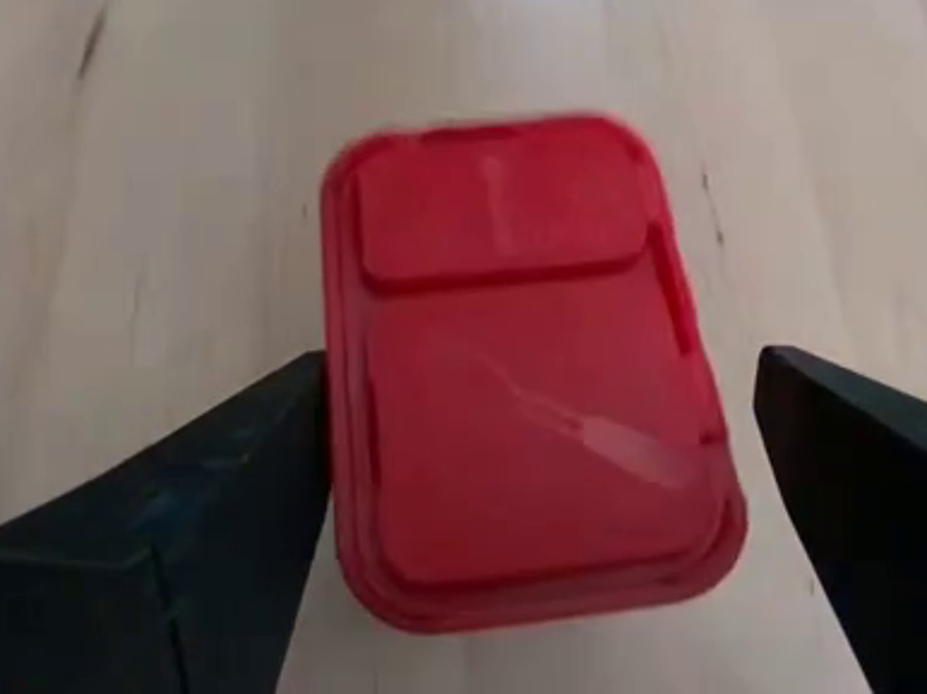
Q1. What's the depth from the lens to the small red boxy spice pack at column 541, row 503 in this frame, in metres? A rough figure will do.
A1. around 0.09 metres

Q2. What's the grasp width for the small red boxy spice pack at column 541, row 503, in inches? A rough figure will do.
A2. around 2 inches

